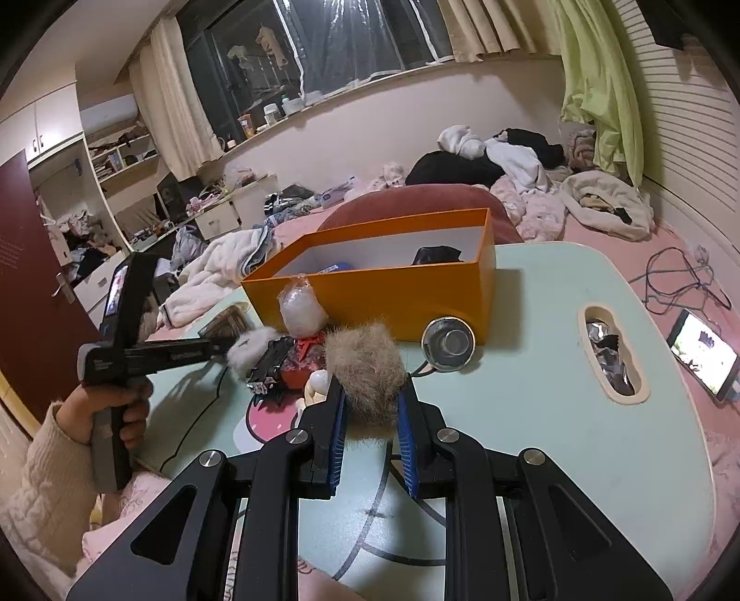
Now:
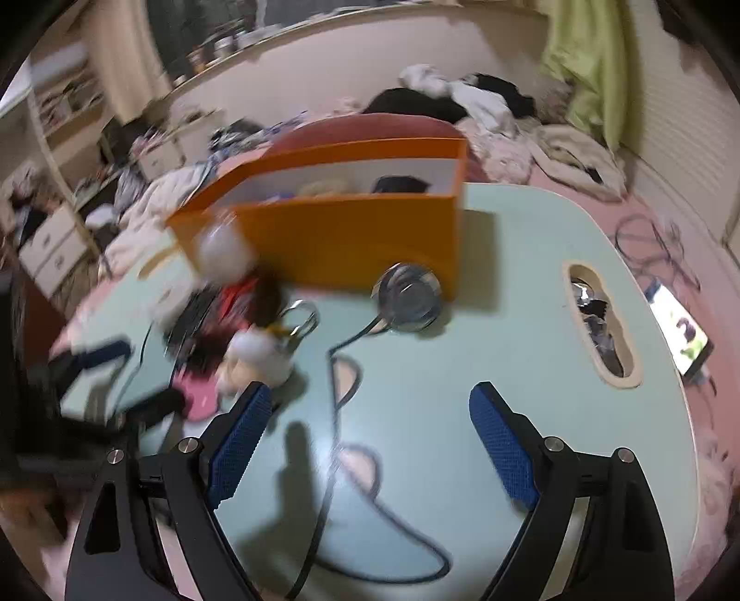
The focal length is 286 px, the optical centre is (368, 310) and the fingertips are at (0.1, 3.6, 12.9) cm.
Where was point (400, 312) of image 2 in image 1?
[442, 354]
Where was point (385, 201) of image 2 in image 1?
[424, 268]
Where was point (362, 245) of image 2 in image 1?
[412, 303]
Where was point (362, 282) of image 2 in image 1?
[411, 333]
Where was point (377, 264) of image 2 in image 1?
[421, 318]
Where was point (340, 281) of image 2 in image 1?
[395, 332]
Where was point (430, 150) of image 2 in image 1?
[462, 221]
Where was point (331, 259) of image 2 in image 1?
[389, 314]
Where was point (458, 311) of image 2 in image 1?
[488, 352]
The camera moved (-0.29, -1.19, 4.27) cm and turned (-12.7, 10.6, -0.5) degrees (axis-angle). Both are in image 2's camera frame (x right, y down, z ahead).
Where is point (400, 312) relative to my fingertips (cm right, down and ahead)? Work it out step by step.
Match in image 1: (442, 354)
Lens distortion: too large to triangulate
Estimated depth ≈ 15.0 cm
Right of the camera = (x - centre x) × depth / focal length = (400 - 368) × 15.0 / 286 = 1.7 cm
Down from the camera = (y - centre y) × depth / focal length = (312 - 310) × 15.0 / 286 = 0.1 cm
Offset = (right, down, depth) - fingertips = (1.7, 0.1, 15.0) - (0.1, 3.6, 12.9) = (1.6, -3.5, 2.1) cm
Between the fingers? no
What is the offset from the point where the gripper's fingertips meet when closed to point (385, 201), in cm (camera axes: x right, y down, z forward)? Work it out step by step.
Match in image 1: (424, 268)
Lens distortion: too large to triangulate
Estimated depth ≈ 12.9 cm
Right of the camera ≈ 0.8 cm
Down from the camera ≈ -5.2 cm
Offset = (right, down, depth) - fingertips = (0.8, -5.2, 12.9) - (0.1, 3.6, 12.9) = (0.7, -8.8, 0.0) cm
Between the fingers? no
